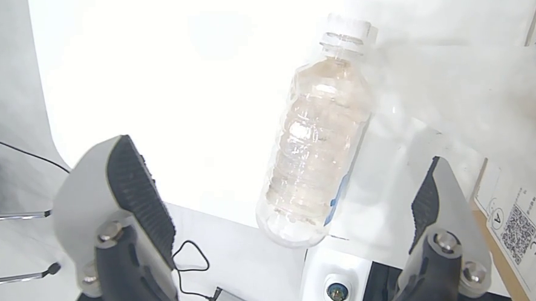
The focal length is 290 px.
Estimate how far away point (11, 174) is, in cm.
137.6
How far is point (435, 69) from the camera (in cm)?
21.8
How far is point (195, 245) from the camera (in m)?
1.243
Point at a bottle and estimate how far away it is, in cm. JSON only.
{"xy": [330, 101], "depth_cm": 19.5}
